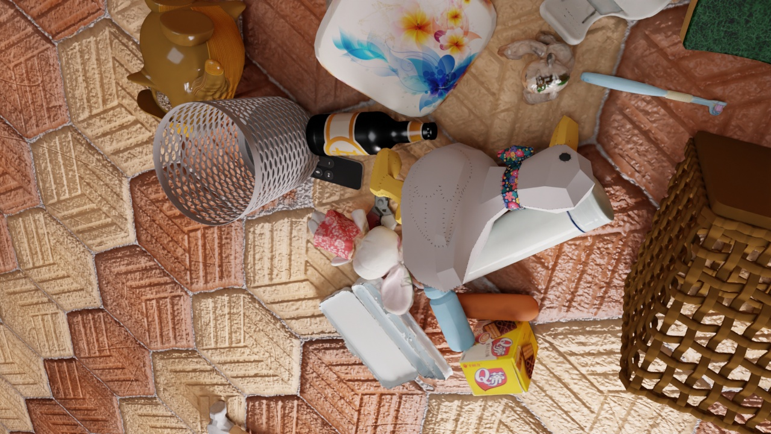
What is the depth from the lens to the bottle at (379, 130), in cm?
75.7
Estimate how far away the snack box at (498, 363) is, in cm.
80.4
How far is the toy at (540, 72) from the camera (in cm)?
62.2
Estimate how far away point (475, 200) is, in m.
0.608
